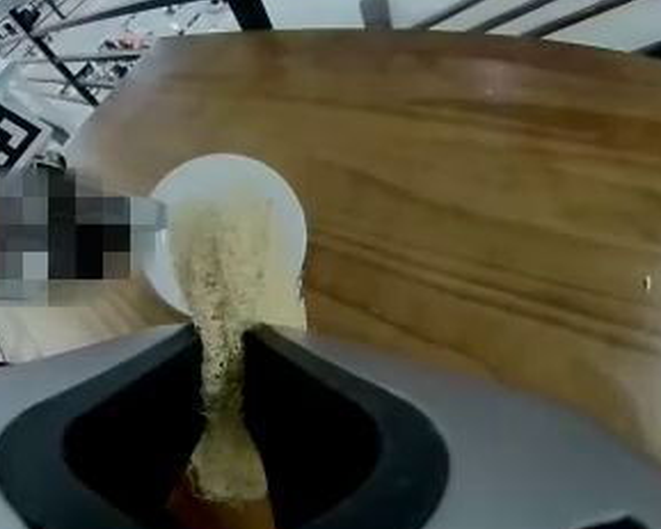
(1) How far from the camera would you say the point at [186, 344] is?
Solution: 100 mm
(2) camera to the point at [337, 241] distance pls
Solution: 335 mm
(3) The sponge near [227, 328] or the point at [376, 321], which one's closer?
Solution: the sponge near [227, 328]
